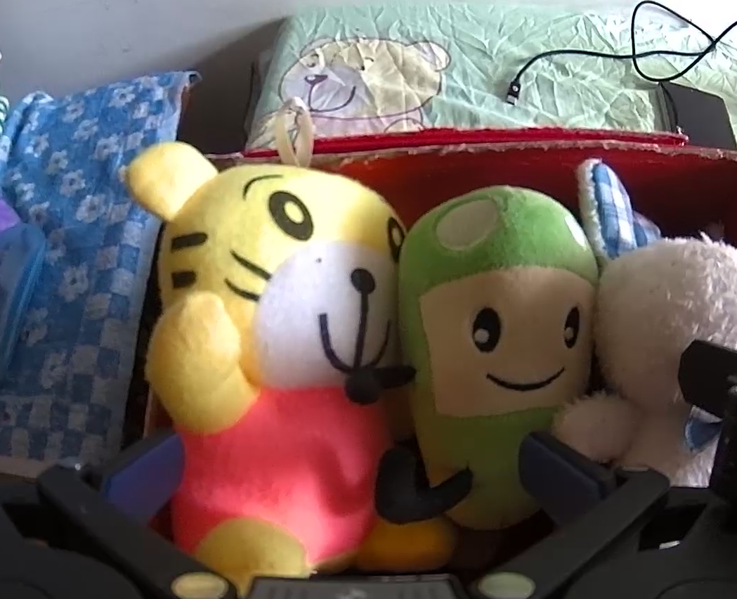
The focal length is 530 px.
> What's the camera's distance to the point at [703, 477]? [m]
0.139 m
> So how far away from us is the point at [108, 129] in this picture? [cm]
46.0 cm
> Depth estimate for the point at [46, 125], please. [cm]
48.1 cm
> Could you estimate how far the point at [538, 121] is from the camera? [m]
0.403 m
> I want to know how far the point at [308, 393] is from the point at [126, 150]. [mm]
377 mm
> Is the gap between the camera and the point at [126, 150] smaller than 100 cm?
Yes
